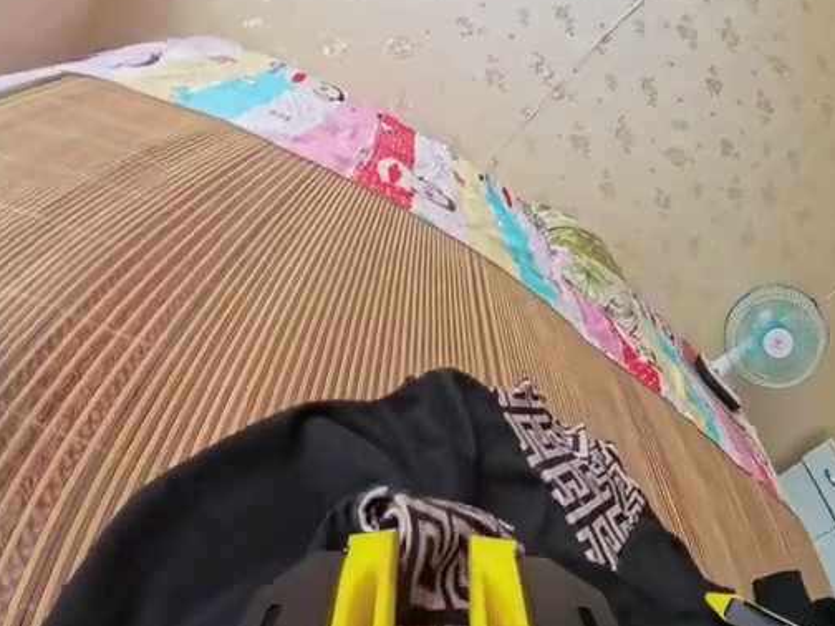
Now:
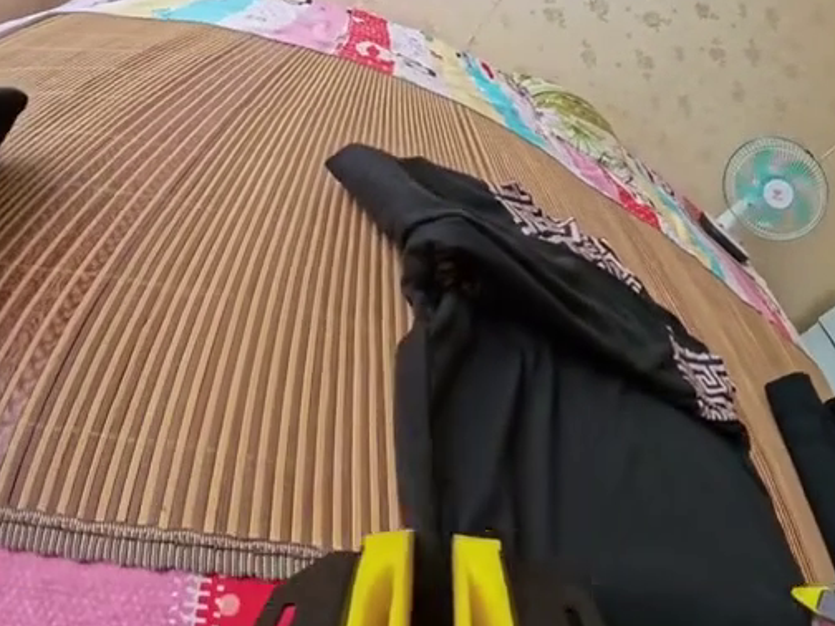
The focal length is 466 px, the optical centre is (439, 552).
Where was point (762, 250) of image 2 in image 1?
[755, 397]
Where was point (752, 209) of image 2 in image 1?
[750, 357]
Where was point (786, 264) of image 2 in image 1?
[777, 409]
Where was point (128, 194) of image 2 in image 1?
[63, 431]
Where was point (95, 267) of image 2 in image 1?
[14, 579]
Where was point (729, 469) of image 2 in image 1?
out of view
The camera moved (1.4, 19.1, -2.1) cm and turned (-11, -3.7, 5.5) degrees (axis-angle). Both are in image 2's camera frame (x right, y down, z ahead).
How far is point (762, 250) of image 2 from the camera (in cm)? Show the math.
Match in image 1: (755, 397)
Lens distortion: too large to triangulate
Depth by eye ≈ 189.7 cm
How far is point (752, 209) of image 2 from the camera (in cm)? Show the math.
Match in image 1: (750, 357)
Lens distortion: too large to triangulate
Depth by eye ≈ 142.4 cm
